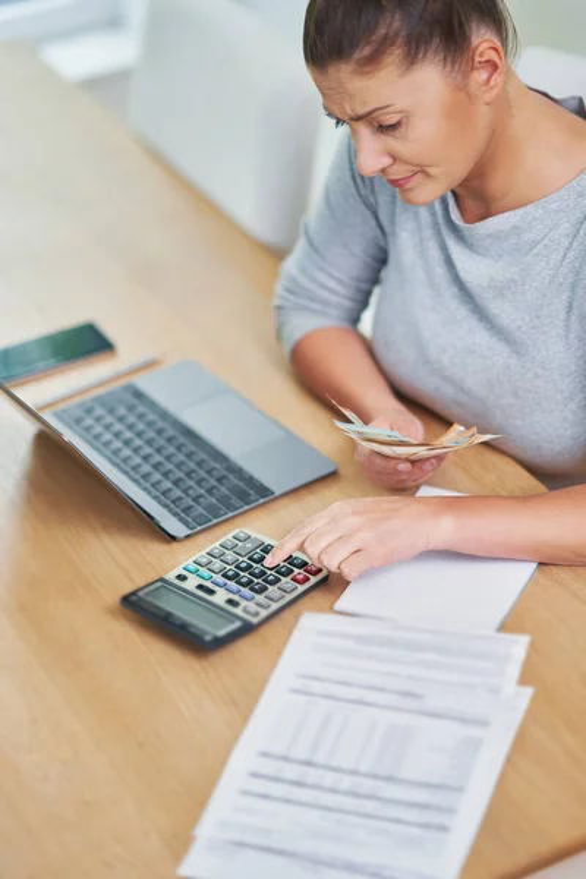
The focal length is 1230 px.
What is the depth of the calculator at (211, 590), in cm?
123.5
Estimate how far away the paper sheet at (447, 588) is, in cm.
123.7
